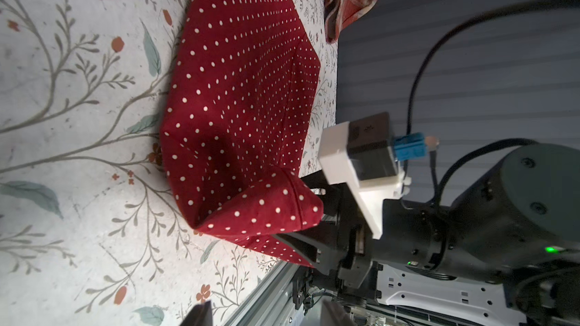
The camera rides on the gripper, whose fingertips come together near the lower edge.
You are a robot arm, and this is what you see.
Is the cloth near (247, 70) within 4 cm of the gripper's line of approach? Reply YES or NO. NO.
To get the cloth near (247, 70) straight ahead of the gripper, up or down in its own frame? Up.
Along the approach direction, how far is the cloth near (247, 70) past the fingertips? Around 20.8 cm.
